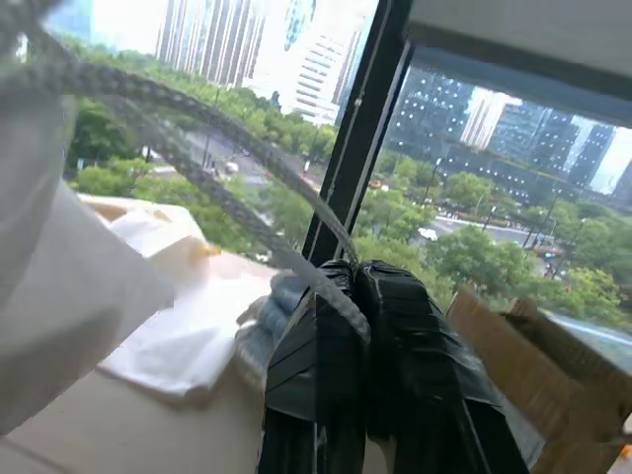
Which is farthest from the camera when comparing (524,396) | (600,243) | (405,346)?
(600,243)

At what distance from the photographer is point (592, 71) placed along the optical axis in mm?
437

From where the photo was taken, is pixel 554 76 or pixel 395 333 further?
pixel 554 76

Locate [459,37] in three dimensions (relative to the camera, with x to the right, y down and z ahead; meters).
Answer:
(0.183, -0.251, 0.471)

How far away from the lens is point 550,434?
0.956 feet

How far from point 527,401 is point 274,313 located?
230 millimetres

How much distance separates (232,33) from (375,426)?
881 mm

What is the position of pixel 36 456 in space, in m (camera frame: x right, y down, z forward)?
(-0.186, 0.146, 0.261)

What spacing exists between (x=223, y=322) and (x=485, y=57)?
1.459 feet

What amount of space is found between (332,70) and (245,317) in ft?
1.721

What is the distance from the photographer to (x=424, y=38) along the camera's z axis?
19.25 inches

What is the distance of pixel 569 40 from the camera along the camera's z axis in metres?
0.435

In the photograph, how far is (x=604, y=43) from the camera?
42.7cm

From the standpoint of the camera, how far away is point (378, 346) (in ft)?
0.211

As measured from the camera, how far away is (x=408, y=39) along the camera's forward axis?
49.9 centimetres

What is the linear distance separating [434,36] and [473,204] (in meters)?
0.359

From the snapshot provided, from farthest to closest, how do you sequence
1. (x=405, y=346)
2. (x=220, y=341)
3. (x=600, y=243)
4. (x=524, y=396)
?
(x=600, y=243), (x=220, y=341), (x=524, y=396), (x=405, y=346)

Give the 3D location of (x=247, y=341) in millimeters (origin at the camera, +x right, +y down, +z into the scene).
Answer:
(-63, 100, 387)

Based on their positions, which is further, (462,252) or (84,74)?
(462,252)

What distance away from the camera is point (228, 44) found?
80.2 cm

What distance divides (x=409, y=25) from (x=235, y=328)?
43.3cm

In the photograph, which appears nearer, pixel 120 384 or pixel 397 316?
pixel 397 316

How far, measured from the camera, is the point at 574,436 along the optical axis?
296mm
